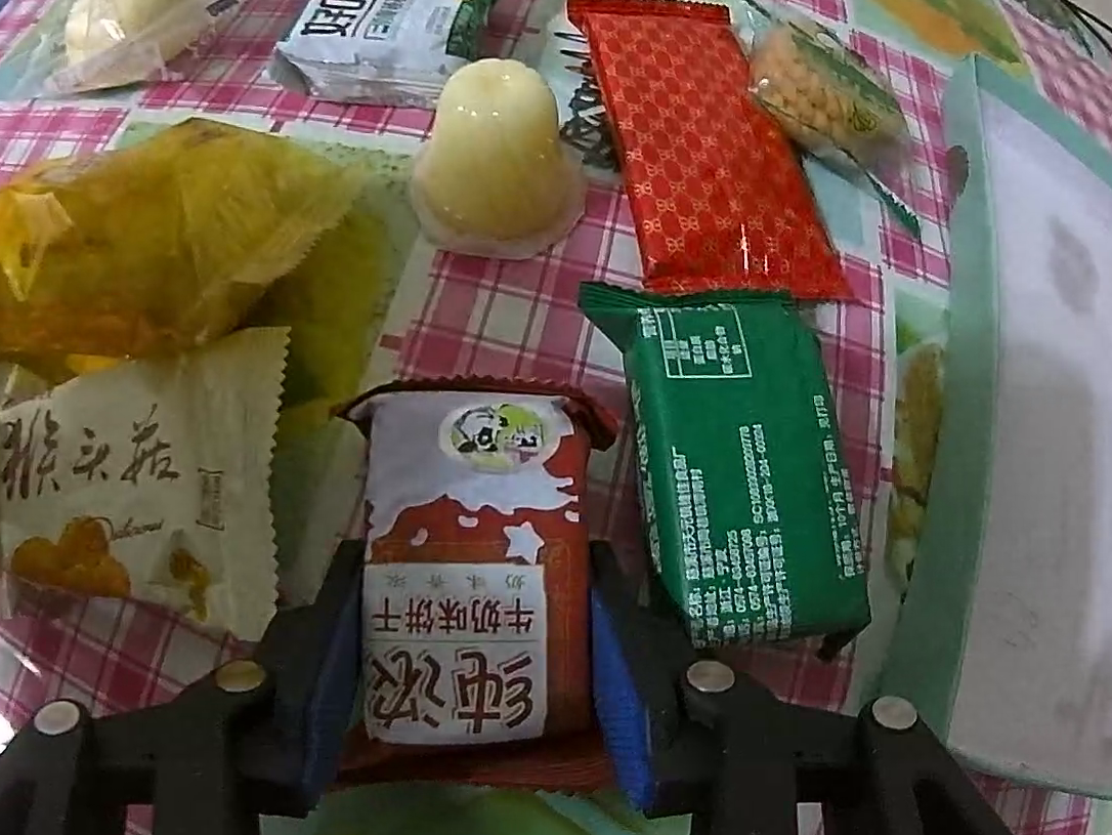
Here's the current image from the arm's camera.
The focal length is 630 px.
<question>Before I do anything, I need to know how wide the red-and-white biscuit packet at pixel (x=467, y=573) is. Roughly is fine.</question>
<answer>about 38 mm</answer>
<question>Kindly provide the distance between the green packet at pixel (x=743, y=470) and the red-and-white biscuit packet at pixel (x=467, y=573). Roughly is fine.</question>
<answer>about 54 mm</answer>
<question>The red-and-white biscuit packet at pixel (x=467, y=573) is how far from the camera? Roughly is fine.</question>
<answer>about 101 mm</answer>
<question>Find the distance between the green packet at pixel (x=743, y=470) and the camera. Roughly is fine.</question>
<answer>about 108 mm</answer>
